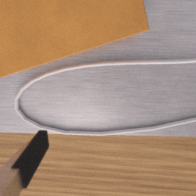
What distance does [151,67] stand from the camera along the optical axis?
0.223 metres

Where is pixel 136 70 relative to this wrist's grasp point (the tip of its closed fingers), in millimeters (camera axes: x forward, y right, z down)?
(96, 30, -62)

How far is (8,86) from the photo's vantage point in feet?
0.791

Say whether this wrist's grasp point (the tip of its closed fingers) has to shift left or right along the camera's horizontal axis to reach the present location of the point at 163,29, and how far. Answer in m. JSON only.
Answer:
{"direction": "right", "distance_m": 0.057}

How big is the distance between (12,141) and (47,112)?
0.230ft

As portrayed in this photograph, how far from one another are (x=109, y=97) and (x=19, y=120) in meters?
0.127

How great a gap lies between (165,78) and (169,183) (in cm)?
16.6

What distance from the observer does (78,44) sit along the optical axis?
17.4 centimetres

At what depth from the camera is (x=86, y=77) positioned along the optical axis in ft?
0.761

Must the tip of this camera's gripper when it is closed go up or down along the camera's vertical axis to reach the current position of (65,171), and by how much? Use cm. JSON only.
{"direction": "down", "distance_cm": 8.2}

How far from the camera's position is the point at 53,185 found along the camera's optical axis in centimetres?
28.9

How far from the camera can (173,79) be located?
22.7cm

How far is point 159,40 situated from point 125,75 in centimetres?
5.7

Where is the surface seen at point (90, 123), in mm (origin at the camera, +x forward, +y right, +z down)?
(251, -10, 34)

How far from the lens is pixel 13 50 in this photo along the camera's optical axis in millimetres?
179

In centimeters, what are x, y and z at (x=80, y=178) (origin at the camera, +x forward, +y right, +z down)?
(28.2, -2.6, 12.2)

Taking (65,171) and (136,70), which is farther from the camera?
(65,171)

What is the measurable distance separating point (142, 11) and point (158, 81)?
9.5 centimetres

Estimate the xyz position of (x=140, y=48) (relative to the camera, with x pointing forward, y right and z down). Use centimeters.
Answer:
(21.7, 5.1, -6.0)

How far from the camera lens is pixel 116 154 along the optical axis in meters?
0.266

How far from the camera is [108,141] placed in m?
0.260

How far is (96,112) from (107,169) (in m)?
0.093
